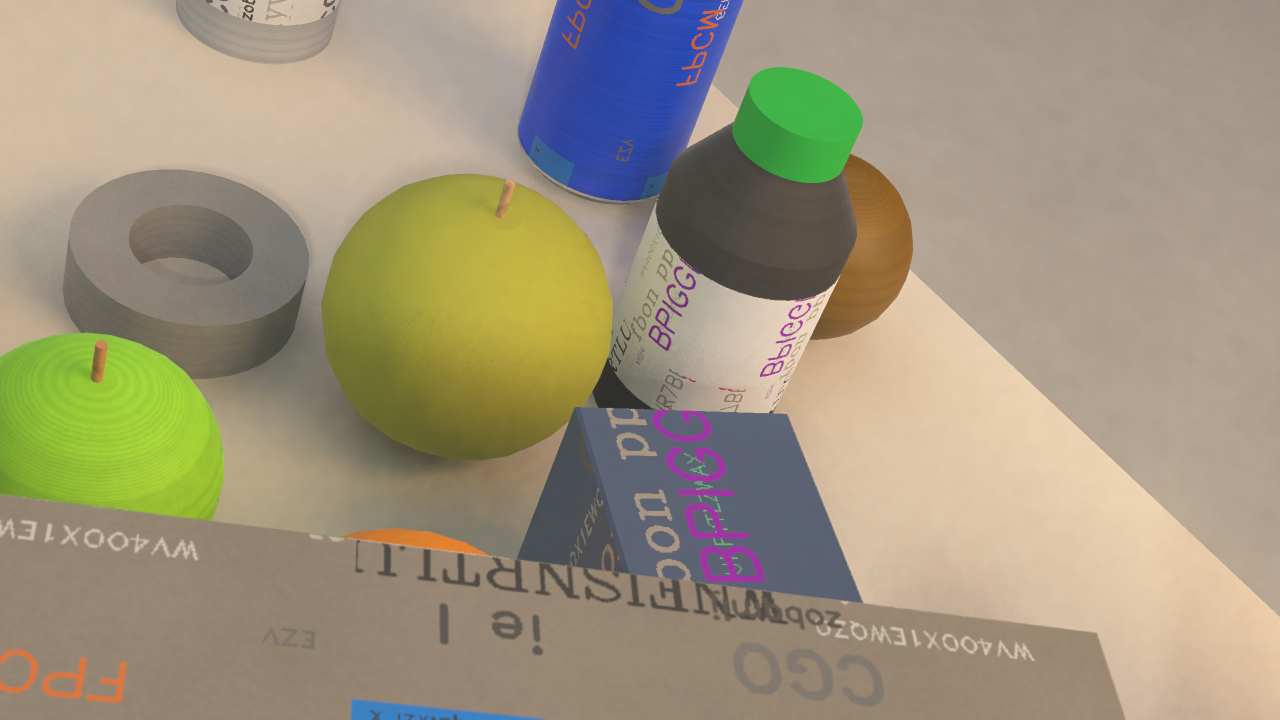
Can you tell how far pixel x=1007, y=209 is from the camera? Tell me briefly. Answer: About 1827 millimeters.
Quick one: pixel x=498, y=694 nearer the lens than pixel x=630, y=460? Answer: Yep.
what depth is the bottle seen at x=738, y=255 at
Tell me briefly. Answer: 456 millimeters from the camera.
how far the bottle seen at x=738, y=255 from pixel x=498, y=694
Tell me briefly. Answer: Roughly 270 millimeters in a straight line.
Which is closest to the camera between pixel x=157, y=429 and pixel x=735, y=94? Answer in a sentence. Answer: Pixel x=157, y=429 is nearer.
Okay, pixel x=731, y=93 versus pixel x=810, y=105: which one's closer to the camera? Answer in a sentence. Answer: Pretty sure it's pixel x=810, y=105.
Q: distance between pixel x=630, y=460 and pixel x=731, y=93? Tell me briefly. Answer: Looks like 1465 millimeters.
